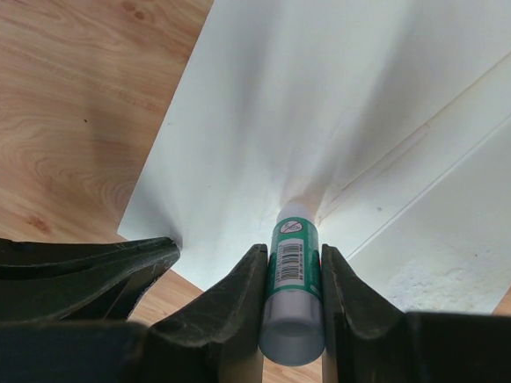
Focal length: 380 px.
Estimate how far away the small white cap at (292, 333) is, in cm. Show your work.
Actual size ≈ 2.1 cm
Endpoints: (292, 290), (292, 365)
Size in pixels = 365 − 290 = 75 px
Distance = focal length × actual size ÷ size in pixels = 380 × 2.1 ÷ 75 = 10.6 cm
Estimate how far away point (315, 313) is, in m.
0.108
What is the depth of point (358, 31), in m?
0.130
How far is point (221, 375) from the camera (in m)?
0.062
